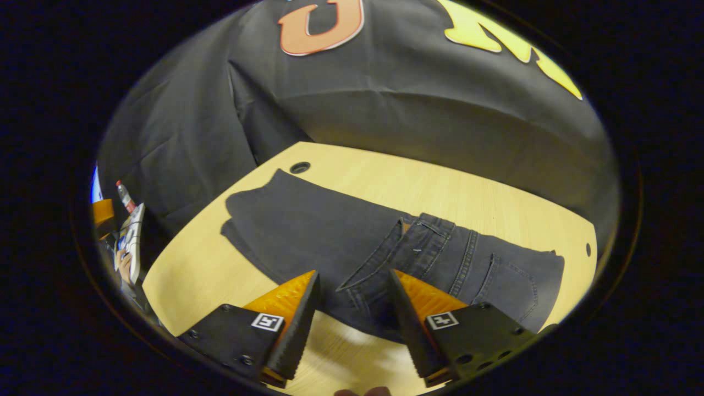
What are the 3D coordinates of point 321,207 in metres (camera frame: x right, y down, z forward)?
(-0.053, 0.010, 0.292)

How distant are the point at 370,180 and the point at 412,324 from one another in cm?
33.8

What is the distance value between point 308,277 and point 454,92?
44.4 cm

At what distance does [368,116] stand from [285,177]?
27.6 centimetres

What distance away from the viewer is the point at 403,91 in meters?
0.32

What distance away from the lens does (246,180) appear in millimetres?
449

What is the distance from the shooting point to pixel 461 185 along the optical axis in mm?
348

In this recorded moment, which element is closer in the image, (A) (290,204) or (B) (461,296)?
(B) (461,296)

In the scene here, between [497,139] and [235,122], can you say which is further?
[235,122]

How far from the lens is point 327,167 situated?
0.45 meters

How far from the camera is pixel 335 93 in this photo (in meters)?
0.40

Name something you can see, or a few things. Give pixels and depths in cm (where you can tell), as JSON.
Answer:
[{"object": "jeans", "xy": [379, 247], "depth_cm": 21.4}, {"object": "wooden table", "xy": [429, 181], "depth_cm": 36.8}, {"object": "waist", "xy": [434, 226]}, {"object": "cuffs", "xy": [247, 209], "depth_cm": 29.9}]

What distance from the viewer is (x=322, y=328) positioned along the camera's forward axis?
15.4cm

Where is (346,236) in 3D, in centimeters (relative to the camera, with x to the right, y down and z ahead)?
(-0.9, 5.3, 24.0)

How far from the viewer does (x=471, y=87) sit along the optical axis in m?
0.23

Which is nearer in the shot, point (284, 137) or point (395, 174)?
point (395, 174)

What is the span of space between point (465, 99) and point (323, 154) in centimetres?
42.3

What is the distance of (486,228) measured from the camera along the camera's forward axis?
0.25 meters
